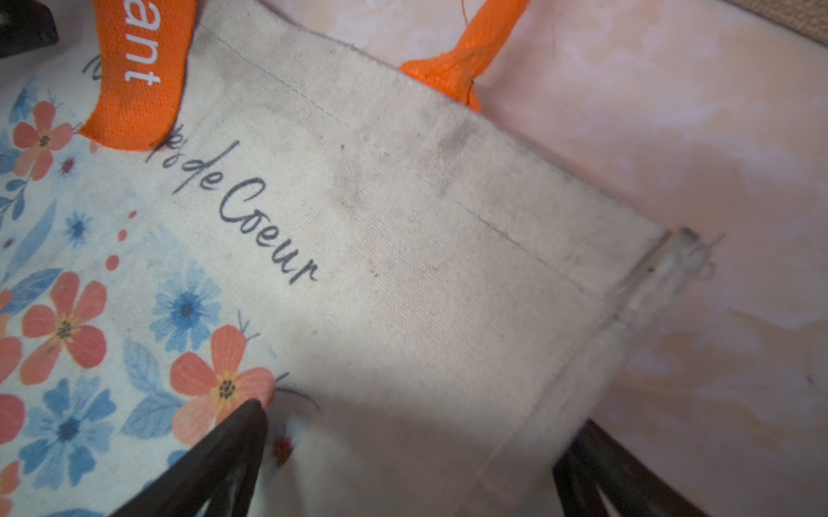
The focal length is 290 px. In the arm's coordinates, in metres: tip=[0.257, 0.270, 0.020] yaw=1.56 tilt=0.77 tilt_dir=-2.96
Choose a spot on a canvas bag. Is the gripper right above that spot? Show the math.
Canvas bag: at (334, 221)
Where the gripper would land: (405, 413)
Error right in the picture ≈ -0.025 m
Error up in the picture ≈ 0.060 m
Picture right, in the arm's axes = (cos(yaw), sin(yaw)) = (cos(1.56), sin(1.56)) = (0.011, 1.000)
Picture up, in the arm's axes = (-sin(yaw), cos(yaw)) = (-1.000, 0.011)
Move = error right × picture right + error up × picture up = -0.025 × (0.011, 1.000) + 0.060 × (-1.000, 0.011) = (-0.060, -0.024) m
Goal = tip + move = (0.257, 0.270) + (-0.060, -0.024) = (0.197, 0.246) m
Distance to move = √((-0.060)² + (-0.024)²) = 0.065 m
Lined up (within 0.02 m)? 0.065 ≥ 0.02, so no
